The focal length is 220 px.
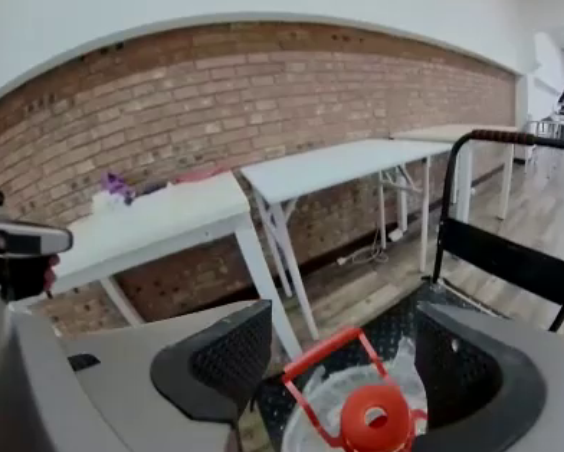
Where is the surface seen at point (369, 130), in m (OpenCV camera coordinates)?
(0.520, -0.595, 1.178)

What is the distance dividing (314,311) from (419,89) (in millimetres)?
1657

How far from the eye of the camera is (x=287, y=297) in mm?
1283

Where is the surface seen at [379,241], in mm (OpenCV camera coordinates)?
(698, 122, 1469)

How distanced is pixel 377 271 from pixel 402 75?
4.367 ft

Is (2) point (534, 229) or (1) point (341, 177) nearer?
(1) point (341, 177)

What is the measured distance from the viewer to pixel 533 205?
1.13 meters

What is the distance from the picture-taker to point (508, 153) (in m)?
0.95

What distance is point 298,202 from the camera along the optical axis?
1208mm

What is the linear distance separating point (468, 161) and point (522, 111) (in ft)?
9.24

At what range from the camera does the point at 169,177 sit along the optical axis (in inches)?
38.78

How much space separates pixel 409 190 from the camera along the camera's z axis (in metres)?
0.97

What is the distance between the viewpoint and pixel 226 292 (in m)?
1.28

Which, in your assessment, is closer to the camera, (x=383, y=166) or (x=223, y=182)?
(x=383, y=166)

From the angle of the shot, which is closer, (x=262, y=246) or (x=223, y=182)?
(x=223, y=182)

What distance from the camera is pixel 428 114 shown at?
1.26 m

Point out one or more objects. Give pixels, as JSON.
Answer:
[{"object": "red cap", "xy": [374, 421]}]

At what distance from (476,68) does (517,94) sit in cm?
142.8
